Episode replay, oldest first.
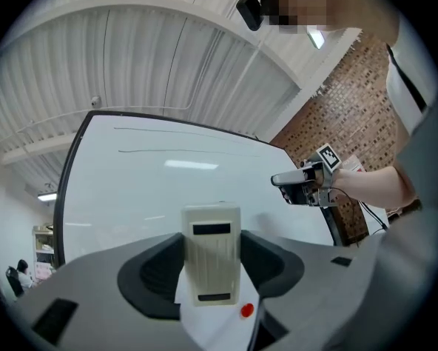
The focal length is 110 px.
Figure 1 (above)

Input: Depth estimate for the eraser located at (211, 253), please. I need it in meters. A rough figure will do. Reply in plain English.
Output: The eraser located at (211, 253) sits 0.10 m from the camera.
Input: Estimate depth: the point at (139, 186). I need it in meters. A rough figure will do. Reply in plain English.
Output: The depth of the point at (139, 186) is 0.20 m.
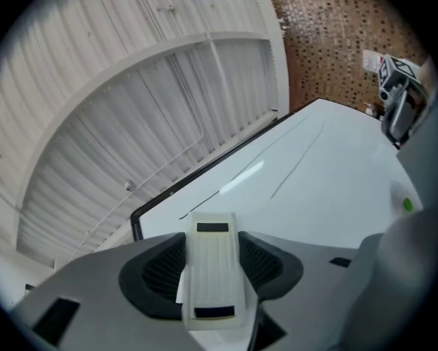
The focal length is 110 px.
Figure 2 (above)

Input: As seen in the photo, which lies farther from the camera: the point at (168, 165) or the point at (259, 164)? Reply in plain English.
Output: Comparing the point at (168, 165) with the point at (259, 164), the object at greater depth is the point at (168, 165).
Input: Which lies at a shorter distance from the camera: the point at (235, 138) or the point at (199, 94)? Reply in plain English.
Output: The point at (235, 138) and the point at (199, 94) differ in depth, and the closer of them is the point at (199, 94).
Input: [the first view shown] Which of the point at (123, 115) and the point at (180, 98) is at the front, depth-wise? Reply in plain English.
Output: The point at (123, 115) and the point at (180, 98) differ in depth, and the closer of them is the point at (123, 115).
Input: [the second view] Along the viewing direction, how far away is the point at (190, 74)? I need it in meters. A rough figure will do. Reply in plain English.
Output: The z-distance from the camera to the point at (190, 74) is 1.12 m.
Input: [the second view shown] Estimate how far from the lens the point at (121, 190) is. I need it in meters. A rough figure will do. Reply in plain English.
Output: The depth of the point at (121, 190) is 1.27 m.
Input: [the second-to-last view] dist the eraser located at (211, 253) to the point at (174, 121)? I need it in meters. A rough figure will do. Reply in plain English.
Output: Measured in 3D, the distance from the eraser located at (211, 253) to the point at (174, 121) is 0.44 m.
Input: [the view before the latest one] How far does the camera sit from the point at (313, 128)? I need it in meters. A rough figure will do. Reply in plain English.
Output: Seen from the camera, the point at (313, 128) lies at a depth of 1.68 m.
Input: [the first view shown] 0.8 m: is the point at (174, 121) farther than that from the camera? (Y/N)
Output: N
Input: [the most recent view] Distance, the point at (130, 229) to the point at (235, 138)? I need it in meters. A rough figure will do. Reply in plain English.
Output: A straight line from the point at (130, 229) to the point at (235, 138) would be 2.52 m long.
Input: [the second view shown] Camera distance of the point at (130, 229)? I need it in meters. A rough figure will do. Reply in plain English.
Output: The camera sees the point at (130, 229) at a depth of 1.44 m.
